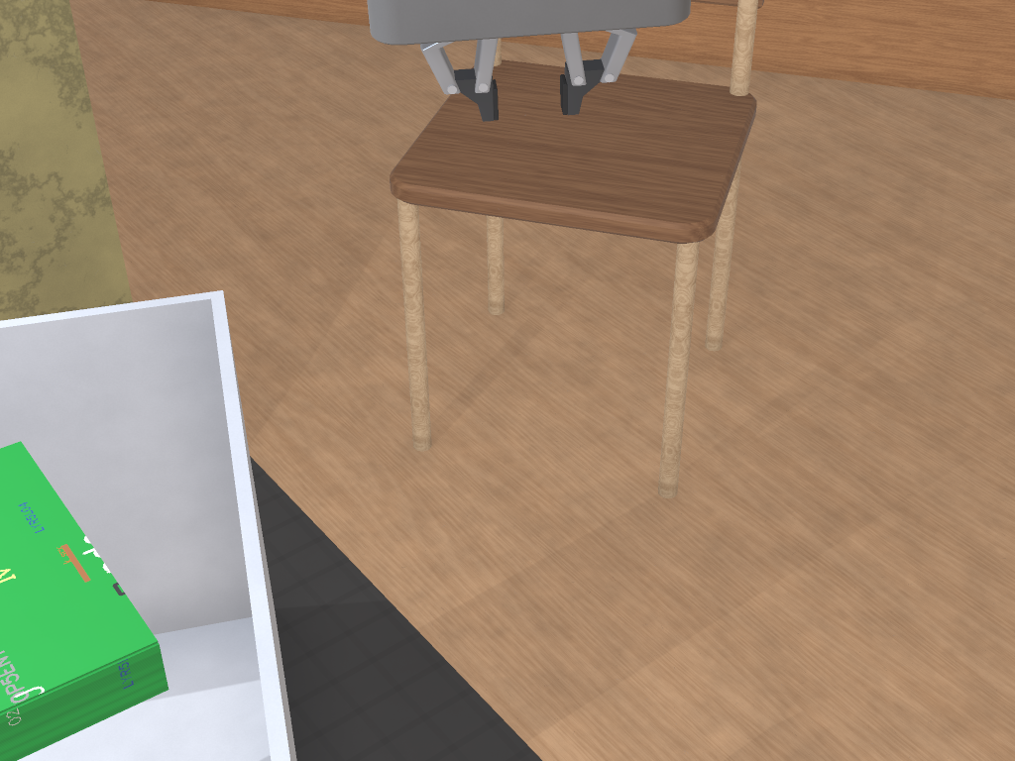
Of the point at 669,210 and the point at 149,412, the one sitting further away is the point at 669,210.
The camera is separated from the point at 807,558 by 1.88 m.
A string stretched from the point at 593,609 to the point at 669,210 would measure 0.53 m.
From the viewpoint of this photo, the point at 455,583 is 1.85 m away.
